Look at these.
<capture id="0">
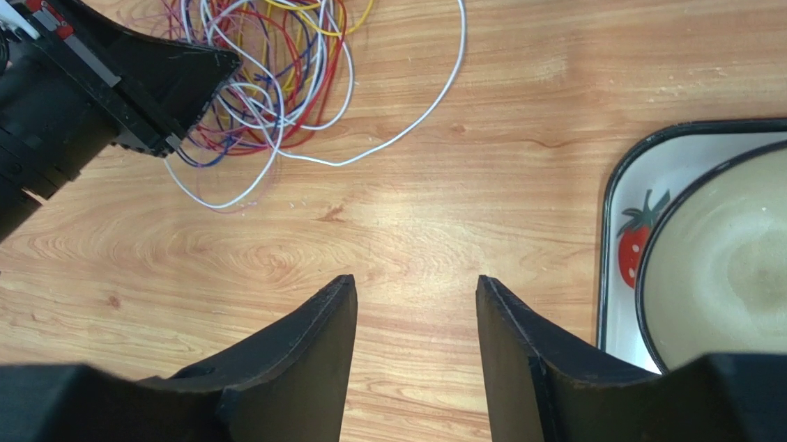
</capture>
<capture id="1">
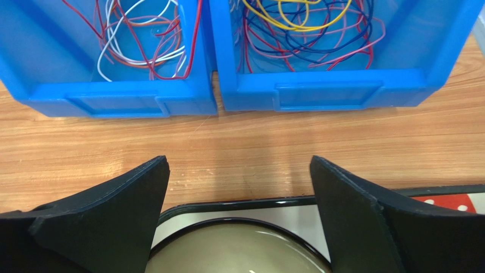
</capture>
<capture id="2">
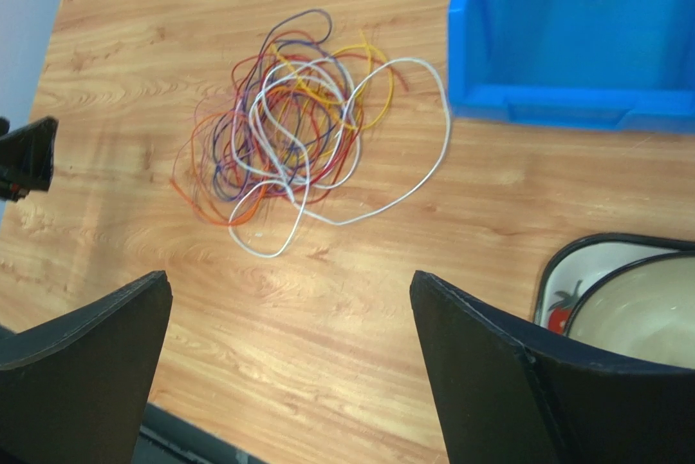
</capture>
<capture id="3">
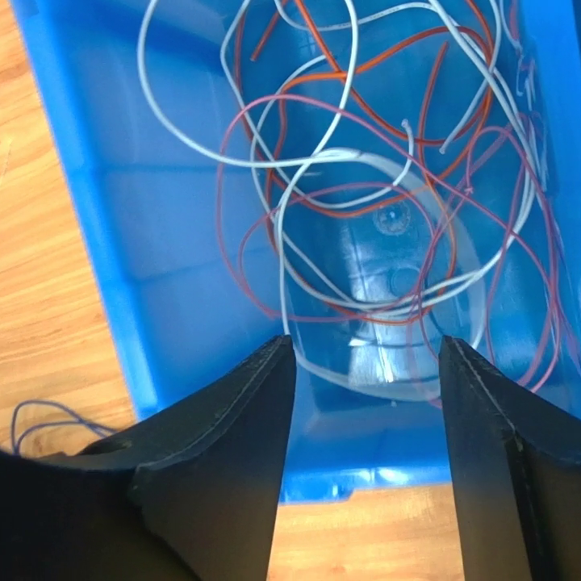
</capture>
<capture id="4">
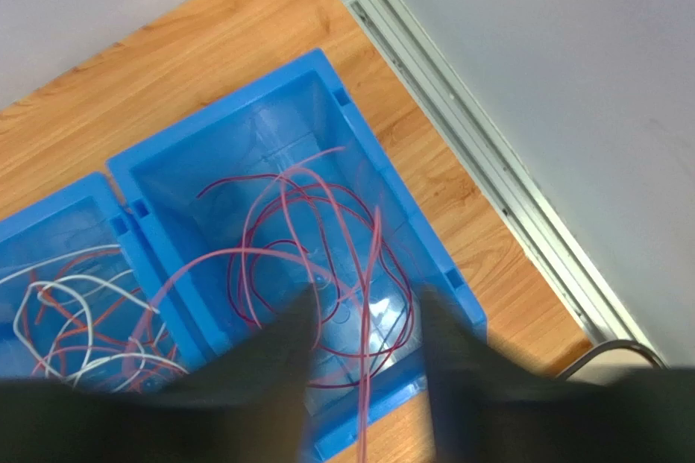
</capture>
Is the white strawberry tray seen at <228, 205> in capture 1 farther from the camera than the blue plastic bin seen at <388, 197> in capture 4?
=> No
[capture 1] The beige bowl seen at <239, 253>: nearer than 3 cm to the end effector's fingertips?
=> No
